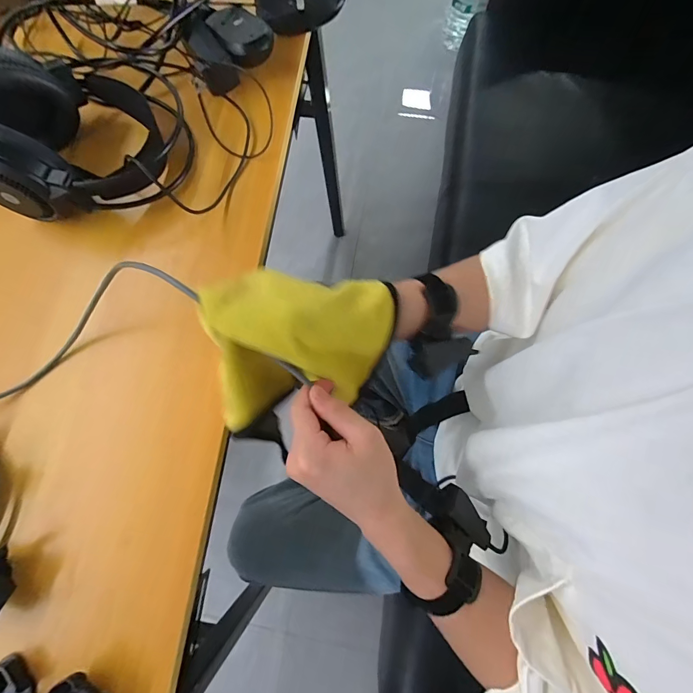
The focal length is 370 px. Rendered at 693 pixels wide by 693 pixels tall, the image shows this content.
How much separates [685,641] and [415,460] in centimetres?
40.4

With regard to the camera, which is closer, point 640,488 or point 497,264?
point 640,488

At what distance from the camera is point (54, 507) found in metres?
0.39

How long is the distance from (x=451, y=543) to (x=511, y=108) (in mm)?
1013

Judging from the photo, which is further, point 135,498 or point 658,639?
point 135,498

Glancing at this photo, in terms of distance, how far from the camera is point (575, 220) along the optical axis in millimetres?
326

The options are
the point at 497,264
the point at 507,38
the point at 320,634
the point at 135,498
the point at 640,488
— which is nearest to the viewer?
the point at 640,488

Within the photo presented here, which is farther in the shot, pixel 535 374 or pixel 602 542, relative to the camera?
pixel 535 374

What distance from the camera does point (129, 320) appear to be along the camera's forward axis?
430mm

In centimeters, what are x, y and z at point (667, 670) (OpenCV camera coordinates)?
(15.4, 15.6, 17.2)

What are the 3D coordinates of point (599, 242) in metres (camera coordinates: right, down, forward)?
(0.204, -0.083, 0.294)

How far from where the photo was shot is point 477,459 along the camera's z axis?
36.8 centimetres

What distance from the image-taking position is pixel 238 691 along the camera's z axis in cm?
95.1

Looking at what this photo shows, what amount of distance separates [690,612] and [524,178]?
3.652ft

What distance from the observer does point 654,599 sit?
0.18 meters

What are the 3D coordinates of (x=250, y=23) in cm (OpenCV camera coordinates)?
(-11.5, -38.7, 44.8)

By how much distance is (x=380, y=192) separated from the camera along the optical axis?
123.2cm

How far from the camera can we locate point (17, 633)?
342 millimetres

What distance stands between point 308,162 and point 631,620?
3.570ft

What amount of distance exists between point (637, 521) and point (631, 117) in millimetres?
1102

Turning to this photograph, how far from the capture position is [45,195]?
1.255 feet

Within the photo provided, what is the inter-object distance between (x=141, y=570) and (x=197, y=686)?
159 millimetres

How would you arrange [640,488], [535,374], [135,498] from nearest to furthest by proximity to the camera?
[640,488]
[535,374]
[135,498]
